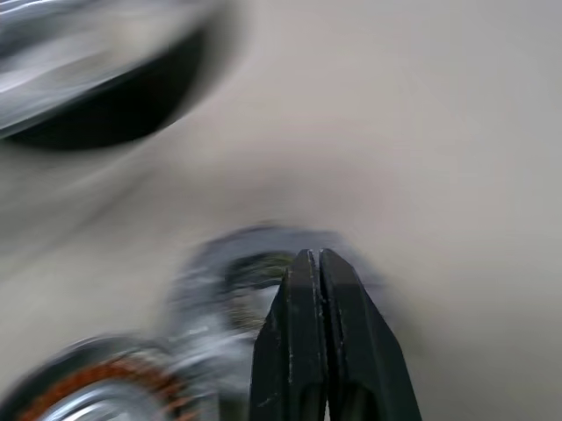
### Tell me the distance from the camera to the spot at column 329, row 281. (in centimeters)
7.8

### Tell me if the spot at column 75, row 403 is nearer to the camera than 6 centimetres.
no

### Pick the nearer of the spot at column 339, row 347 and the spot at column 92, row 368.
spot at column 339, row 347

